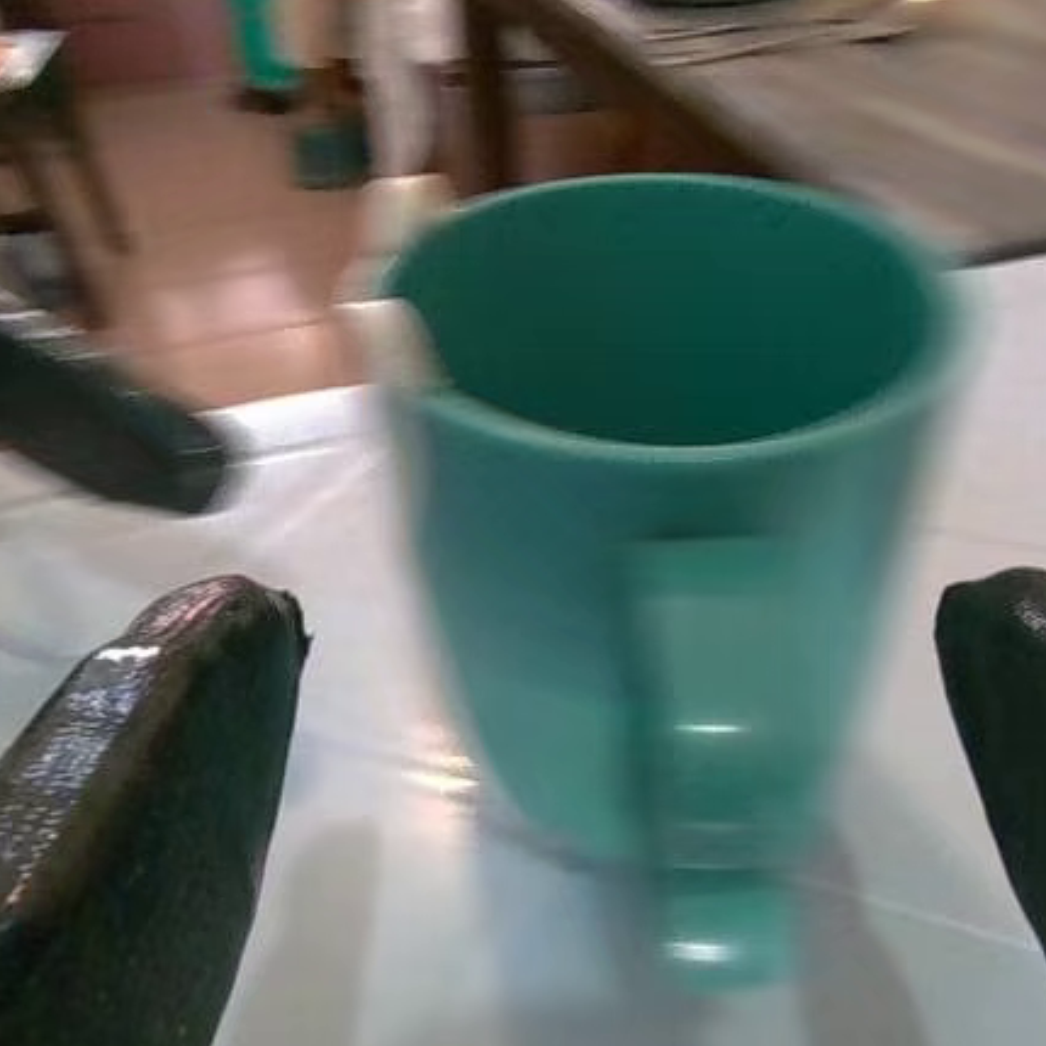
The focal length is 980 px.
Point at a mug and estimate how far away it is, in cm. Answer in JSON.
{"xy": [670, 497], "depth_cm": 9.5}
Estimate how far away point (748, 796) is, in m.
0.090
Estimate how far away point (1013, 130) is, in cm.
44.8
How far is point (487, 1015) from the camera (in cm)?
15.3
